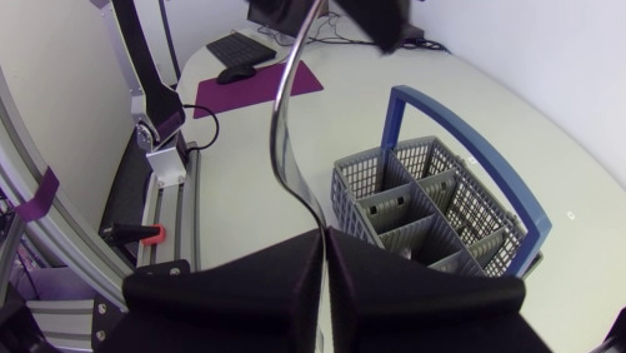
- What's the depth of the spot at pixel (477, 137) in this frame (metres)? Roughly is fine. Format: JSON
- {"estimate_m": 0.19}
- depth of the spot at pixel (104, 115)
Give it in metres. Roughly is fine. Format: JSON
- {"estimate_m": 1.56}
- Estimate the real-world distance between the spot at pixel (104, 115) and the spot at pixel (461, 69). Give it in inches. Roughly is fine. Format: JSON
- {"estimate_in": 83}
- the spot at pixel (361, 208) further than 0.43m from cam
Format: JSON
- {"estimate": false}
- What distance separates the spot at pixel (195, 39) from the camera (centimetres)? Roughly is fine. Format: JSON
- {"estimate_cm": 234}
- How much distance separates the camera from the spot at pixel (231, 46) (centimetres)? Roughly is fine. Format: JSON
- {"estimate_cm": 105}
